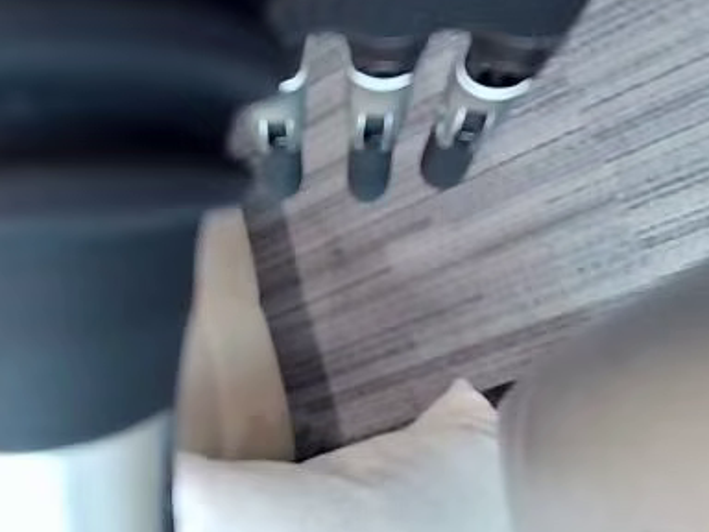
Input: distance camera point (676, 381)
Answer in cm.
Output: 11.0 centimetres
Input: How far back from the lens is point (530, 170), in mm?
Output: 604 millimetres
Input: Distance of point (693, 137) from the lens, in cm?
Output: 56.5 centimetres
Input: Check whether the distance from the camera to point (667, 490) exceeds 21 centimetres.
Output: No
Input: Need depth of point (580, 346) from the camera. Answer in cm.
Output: 13.9 centimetres
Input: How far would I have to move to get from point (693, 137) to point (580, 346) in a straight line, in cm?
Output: 51.4 centimetres
